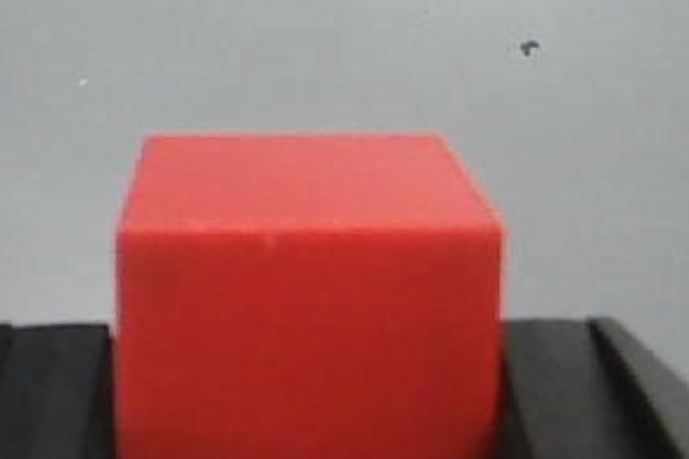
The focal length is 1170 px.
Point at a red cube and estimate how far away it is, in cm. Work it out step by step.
Location: (308, 278)
Edge pixels: (117, 357), (498, 357)
Apparent span = 498 - 117 = 381 px
Actual span: about 3.3 cm
Distance from the camera = focal length * actual span / apparent span = 1170 * 3.3 / 381 = 10.1 cm
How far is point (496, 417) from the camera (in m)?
0.104
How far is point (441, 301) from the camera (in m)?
0.100
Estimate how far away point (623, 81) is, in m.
1.315
